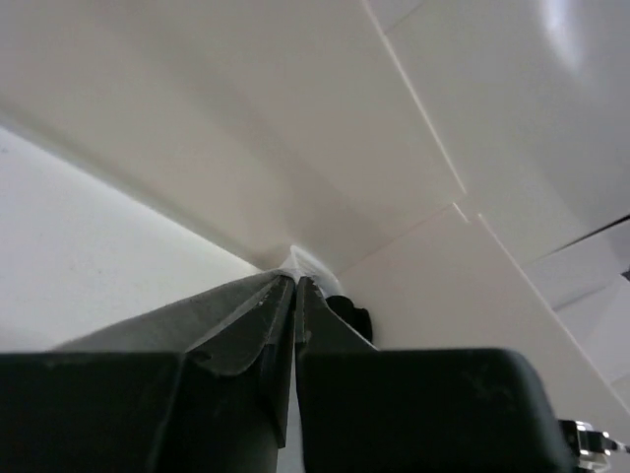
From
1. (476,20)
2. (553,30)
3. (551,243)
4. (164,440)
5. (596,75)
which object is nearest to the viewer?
(164,440)

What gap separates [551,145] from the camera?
99.6cm

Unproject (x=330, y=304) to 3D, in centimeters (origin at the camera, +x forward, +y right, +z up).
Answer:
(101.5, 5.9, -16.3)

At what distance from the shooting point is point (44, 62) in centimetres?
54.6

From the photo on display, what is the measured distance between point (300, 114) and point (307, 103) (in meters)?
0.024

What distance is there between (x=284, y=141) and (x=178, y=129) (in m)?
0.199

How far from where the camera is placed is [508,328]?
85.0cm

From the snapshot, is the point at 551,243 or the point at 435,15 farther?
the point at 551,243

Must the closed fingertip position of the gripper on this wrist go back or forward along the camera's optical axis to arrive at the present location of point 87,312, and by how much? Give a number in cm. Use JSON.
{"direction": "forward", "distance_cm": 37.0}

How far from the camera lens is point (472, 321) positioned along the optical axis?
0.902m

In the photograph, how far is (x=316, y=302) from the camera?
0.362 ft

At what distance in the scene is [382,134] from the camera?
31.66 inches

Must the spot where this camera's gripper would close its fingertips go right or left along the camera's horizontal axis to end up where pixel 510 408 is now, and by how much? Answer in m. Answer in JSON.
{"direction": "right", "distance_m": 0.022}

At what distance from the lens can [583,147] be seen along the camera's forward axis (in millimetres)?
1035

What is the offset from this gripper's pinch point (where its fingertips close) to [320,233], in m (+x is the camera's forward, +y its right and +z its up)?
(0.852, 0.038, 0.040)

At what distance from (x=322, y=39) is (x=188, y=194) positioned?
39.8 centimetres

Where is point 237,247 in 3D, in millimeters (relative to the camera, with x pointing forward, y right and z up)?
(947, -172, -14)

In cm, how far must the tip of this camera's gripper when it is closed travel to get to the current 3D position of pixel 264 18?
55.2

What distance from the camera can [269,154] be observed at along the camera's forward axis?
76.7cm

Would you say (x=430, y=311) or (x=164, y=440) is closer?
(x=164, y=440)

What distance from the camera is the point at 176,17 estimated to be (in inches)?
21.27

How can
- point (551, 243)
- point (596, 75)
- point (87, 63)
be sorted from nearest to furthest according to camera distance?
point (87, 63) < point (596, 75) < point (551, 243)

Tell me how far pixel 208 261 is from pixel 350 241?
41.0cm

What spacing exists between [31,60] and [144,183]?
26.2cm

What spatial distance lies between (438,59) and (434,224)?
451 mm

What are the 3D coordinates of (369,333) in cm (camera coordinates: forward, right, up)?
(102.0, 16.4, -24.3)

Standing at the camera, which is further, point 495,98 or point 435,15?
point 495,98
